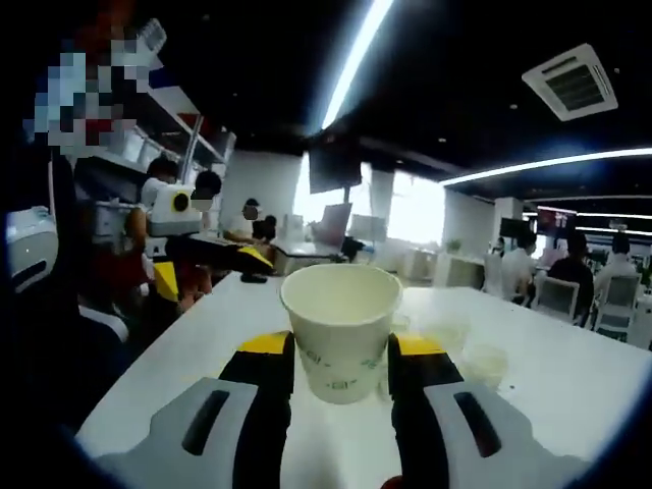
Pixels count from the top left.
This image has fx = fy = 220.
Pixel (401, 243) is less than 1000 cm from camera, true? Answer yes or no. Yes
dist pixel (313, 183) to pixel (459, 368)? 123.0 cm
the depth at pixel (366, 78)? 212.9 cm
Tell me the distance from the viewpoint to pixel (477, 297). 82.9 cm
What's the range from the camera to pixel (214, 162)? 292.5 cm
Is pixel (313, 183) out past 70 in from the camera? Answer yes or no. No
